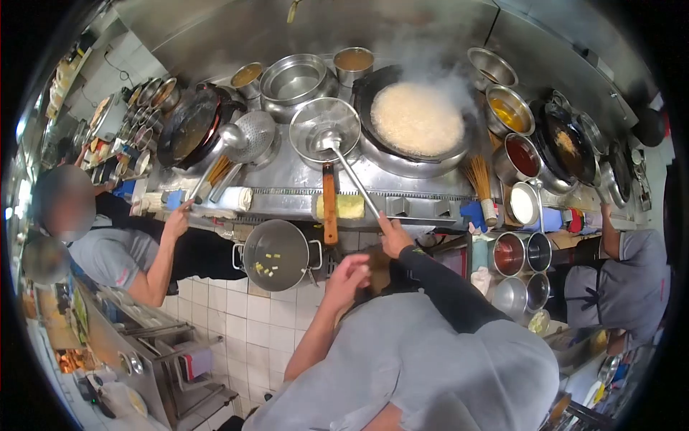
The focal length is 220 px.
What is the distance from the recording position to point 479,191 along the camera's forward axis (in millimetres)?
700

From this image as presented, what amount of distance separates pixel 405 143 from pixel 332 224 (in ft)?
1.21

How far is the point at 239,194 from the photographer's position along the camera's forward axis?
748 mm

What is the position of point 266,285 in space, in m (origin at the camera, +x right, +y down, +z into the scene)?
(-0.347, 0.307, 0.897)

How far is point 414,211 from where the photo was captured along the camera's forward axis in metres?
0.71

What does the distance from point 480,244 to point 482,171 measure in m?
0.28

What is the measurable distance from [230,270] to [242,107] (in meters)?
0.81

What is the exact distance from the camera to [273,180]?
91.5 centimetres

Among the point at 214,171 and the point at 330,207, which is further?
the point at 214,171

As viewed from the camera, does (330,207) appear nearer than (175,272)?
Yes

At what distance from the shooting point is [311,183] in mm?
870

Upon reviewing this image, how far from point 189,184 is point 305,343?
0.98 meters

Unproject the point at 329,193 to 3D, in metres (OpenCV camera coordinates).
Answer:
(-0.050, -0.069, 0.710)

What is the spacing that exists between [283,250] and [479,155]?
37.18 inches

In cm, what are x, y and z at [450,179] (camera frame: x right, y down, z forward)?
(43.1, -14.8, 82.0)

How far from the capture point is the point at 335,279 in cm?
49.4

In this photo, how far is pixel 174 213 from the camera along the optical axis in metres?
0.57

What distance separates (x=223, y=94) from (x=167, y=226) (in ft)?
2.33

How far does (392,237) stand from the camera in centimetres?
61.3

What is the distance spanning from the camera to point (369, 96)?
755mm
